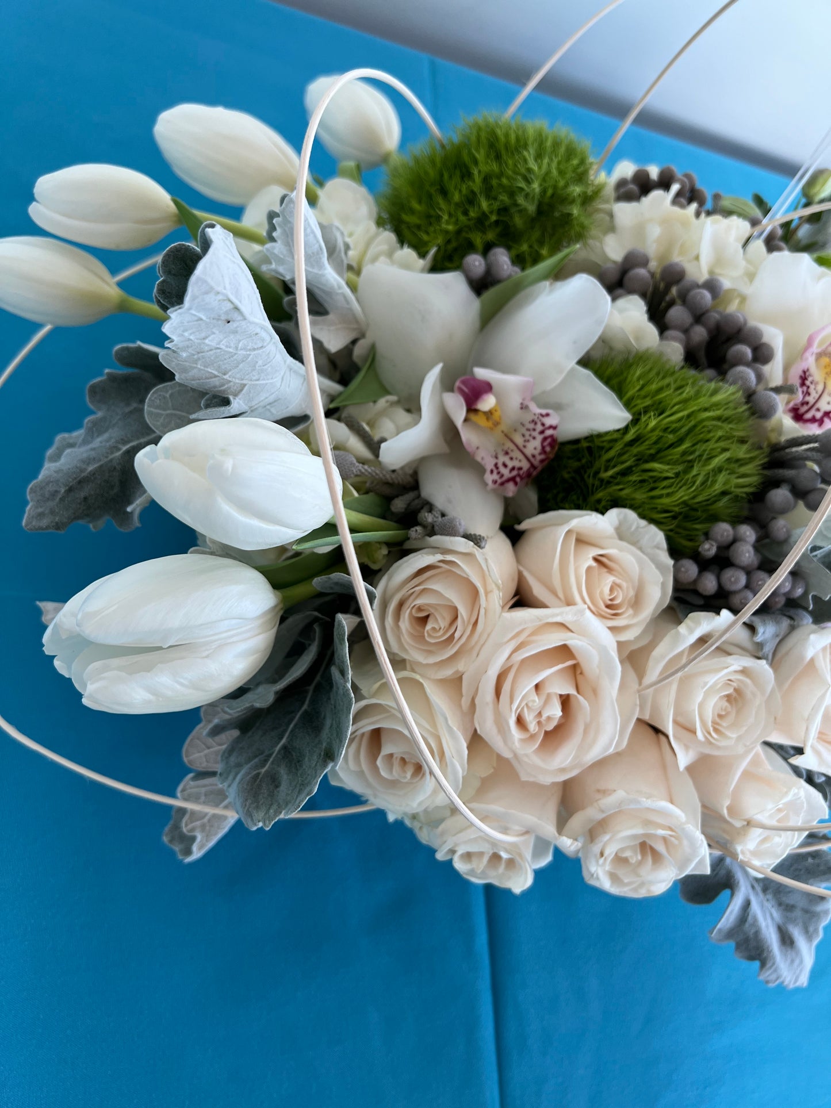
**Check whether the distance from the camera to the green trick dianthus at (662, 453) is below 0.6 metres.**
yes

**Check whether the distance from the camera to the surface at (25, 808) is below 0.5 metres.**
yes

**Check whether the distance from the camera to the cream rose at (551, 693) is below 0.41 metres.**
yes

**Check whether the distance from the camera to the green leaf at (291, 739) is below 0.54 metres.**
yes

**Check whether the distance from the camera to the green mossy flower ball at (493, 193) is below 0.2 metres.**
no

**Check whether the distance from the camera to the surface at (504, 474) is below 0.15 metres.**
no

